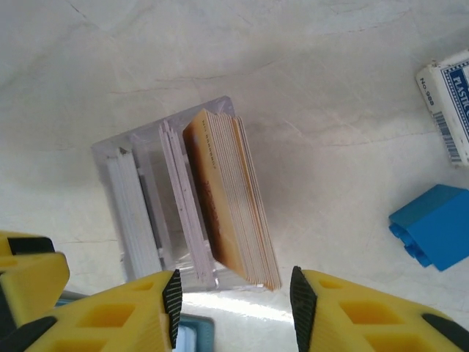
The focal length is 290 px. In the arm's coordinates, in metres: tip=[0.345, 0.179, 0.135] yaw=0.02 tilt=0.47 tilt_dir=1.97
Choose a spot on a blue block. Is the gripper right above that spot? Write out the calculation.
Blue block: at (432, 225)
Going straight down, the gripper lands at: (252, 249)
Gap right in the image: about 0.098 m
Gap up in the image: about 0.005 m
Image right, in the arm's axes = (cos(yaw), sin(yaw)) = (cos(0.02), sin(0.02)) = (1.000, 0.020)
Image up, in the arm's axes = (-sin(yaw), cos(yaw)) = (-0.020, 1.000)
Move = gap right * image right + gap up * image up = 0.098 * (1.000, 0.020) + 0.005 * (-0.020, 1.000) = (0.098, 0.007) m
Target = tip + move = (0.345, 0.179) + (0.098, 0.007) = (0.443, 0.186) m
Length of the move = sqrt(0.098^2 + 0.007^2) = 0.098 m
Lined up (within 0.02 m)? 0.098 >= 0.02, so no
